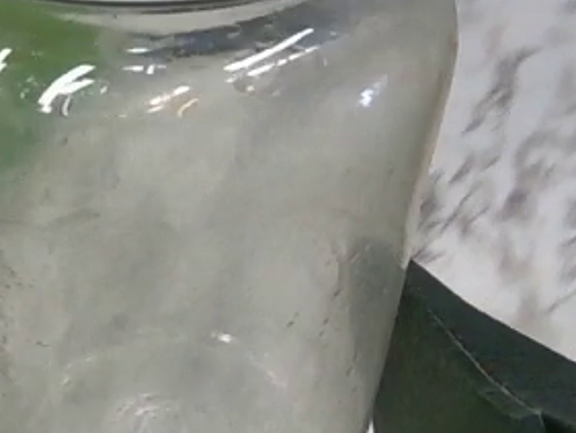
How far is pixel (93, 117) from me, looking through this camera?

That's 0.063 m.

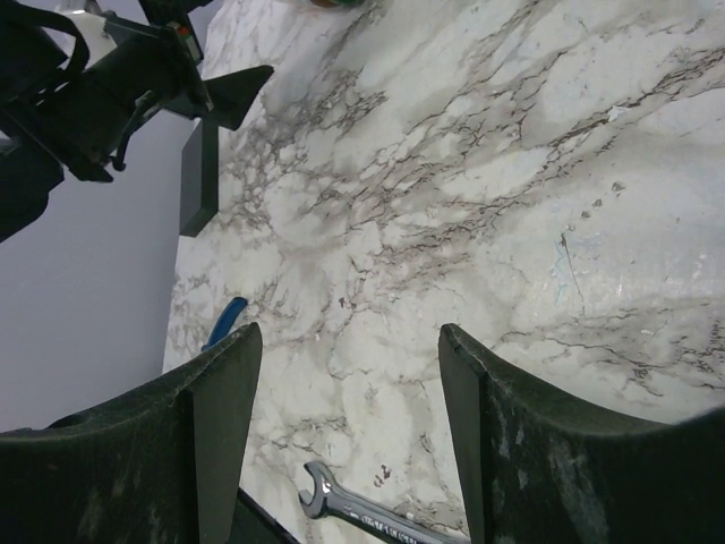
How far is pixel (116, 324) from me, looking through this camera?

That's 0.768 m.

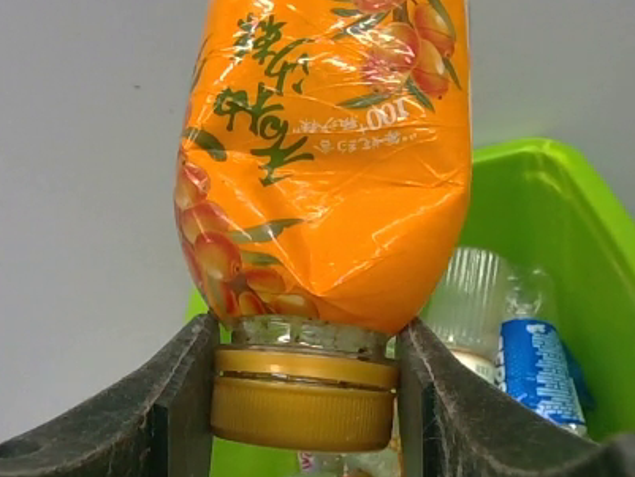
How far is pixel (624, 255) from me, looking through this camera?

That's 0.362 m.

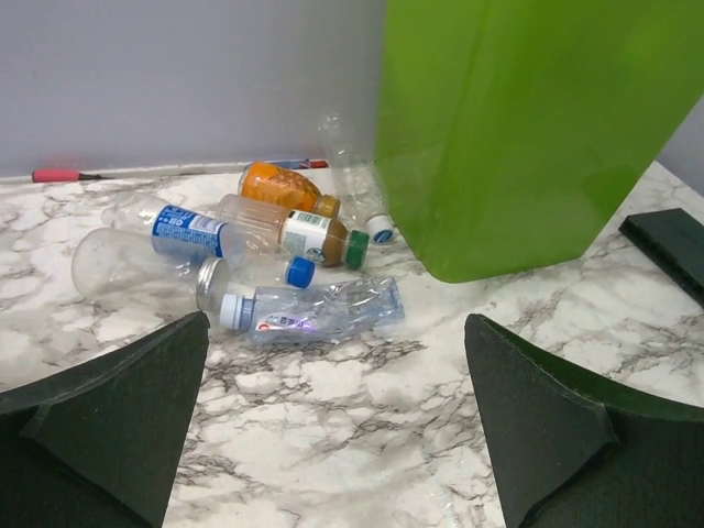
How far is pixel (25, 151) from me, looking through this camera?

That's 0.555 m.

